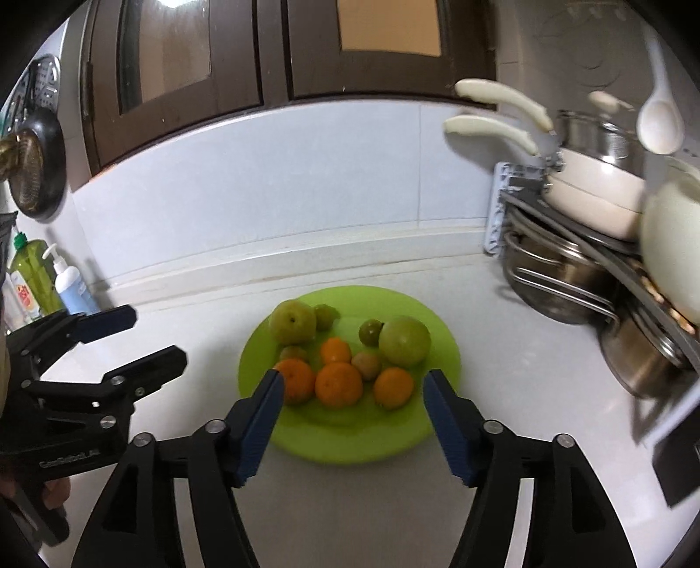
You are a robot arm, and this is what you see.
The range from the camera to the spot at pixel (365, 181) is 357 mm.
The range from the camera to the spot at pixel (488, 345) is 280 mm.
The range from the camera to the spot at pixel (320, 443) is 194 mm.
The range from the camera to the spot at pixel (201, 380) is 262 mm.
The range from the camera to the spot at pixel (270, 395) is 97 mm.
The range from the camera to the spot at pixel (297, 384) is 219 mm.
